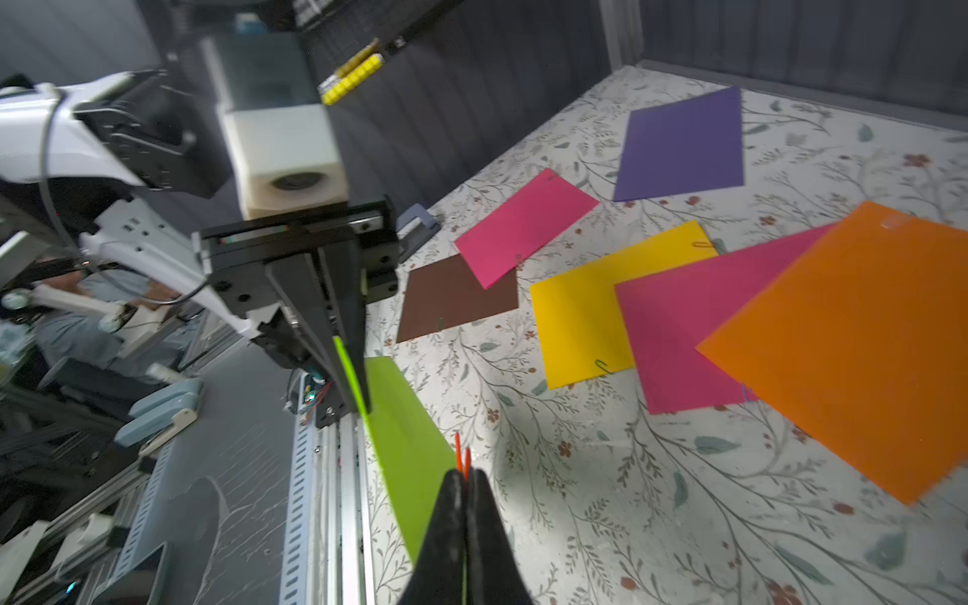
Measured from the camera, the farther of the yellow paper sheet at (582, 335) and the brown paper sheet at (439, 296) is the brown paper sheet.
